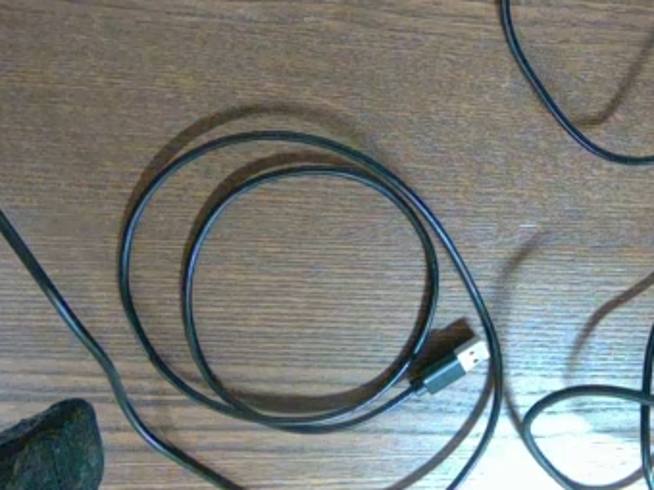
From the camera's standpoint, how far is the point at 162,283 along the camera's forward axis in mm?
250

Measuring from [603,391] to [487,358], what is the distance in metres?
0.056

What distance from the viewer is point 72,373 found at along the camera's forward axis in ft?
0.834

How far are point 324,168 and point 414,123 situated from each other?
0.040 metres

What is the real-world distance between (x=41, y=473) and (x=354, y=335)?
177 millimetres

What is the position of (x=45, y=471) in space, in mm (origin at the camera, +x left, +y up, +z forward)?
(36, -29, 87)

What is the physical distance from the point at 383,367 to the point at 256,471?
6.6cm

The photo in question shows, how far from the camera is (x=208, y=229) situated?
0.247 meters

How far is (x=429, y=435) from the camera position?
26.6cm

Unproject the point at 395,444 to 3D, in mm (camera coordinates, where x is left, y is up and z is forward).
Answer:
(-30, -84, 266)

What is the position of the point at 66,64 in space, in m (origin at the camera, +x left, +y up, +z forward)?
(0.093, 0.066, 0.235)

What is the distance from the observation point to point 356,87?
9.46 inches

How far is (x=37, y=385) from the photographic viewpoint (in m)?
0.254

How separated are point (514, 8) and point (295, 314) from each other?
0.151m

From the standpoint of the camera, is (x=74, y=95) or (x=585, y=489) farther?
(x=585, y=489)

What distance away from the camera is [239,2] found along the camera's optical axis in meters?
0.234

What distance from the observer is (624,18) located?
24.0 centimetres

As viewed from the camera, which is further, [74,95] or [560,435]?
[560,435]

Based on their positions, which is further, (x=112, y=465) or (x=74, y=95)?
(x=112, y=465)

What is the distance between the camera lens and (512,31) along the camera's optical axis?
0.780 feet

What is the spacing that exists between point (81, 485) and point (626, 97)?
0.784ft
